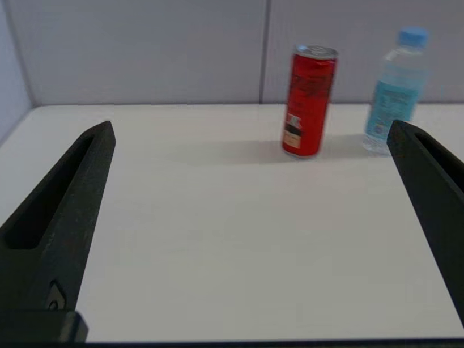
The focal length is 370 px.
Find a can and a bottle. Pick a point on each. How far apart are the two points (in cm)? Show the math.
Can: pixel (315, 58), depth ≈ 44.1 cm
Bottle: pixel (400, 83), depth ≈ 47.7 cm
Gap in the image plane ≈ 12.3 cm
Depth gap = 47.7 - 44.1 = 3.6 cm
Straight-line distance = sqrt(gap in the image plane^2 + depth gap^2) = sqrt(12.3^2 + 3.6^2) = 12.8 cm
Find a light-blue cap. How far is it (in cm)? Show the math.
Location: (413, 35)
Edge pixels: (399, 34), (428, 38)
Size in the image = sqrt((428 - 399)^2 + (38 - 34)^2) = 29 px
Real size ≈ 3.5 cm
Distance = focal length * real size / size in the image = 370 * 3.5 / 29 = 44.7 cm
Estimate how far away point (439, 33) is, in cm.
61.6
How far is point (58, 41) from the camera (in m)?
0.590
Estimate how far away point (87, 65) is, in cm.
61.4
